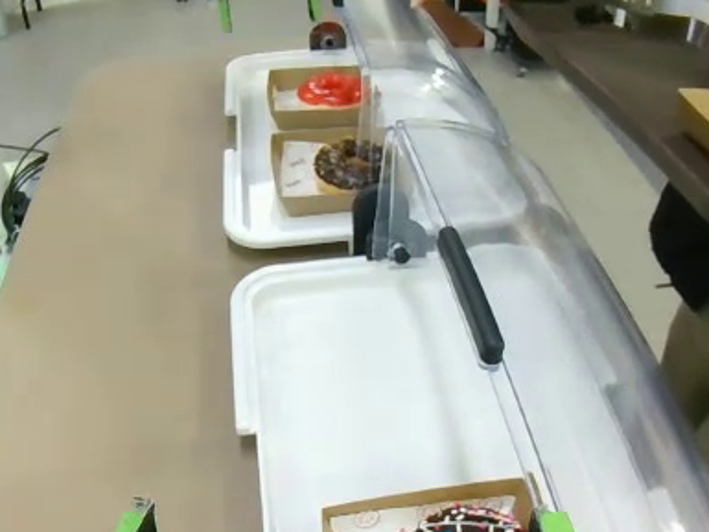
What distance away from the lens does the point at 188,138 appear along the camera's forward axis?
0.839 meters

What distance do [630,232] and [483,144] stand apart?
1.841 metres

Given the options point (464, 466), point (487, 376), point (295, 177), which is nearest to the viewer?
point (464, 466)

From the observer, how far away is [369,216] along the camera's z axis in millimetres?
621

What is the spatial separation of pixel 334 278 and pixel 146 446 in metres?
0.224

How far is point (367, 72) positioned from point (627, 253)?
5.660 feet

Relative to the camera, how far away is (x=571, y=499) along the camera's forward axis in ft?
1.479

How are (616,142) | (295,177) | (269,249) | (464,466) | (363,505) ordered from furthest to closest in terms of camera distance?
(616,142), (295,177), (269,249), (464,466), (363,505)

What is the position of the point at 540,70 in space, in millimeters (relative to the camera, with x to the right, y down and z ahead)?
(898, -949, 3061)

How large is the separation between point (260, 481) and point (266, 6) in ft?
11.810

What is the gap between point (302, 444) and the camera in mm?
484

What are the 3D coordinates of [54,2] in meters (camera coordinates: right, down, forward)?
(-1.983, -1.834, 3.980)

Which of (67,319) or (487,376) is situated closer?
(487,376)

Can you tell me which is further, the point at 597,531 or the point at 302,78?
the point at 302,78

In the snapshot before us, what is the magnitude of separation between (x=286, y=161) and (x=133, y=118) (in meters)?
0.269

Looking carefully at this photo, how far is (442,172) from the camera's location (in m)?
0.443

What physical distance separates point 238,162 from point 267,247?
130 mm

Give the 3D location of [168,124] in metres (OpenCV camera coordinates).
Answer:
(-0.249, -0.196, 0.872)

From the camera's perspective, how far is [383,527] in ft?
1.401

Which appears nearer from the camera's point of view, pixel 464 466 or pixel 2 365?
pixel 464 466

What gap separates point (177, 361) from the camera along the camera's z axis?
1.825 feet

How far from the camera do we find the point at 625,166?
7.988ft

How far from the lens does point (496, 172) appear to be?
45.8 centimetres
